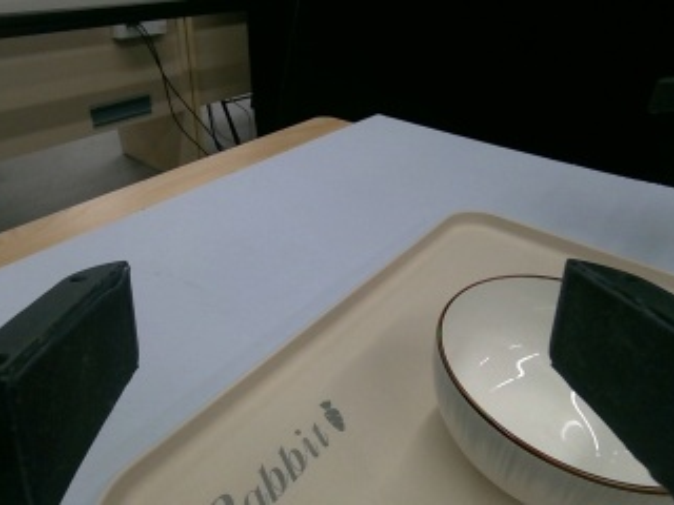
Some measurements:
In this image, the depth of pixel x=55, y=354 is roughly 2.4 in.
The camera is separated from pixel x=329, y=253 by 14.7 in.
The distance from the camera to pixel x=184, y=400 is 9.7 in.
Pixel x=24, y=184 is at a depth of 64.3 in.
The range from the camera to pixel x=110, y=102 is 52.1 in.
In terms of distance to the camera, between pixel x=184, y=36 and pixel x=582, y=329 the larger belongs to pixel x=184, y=36.
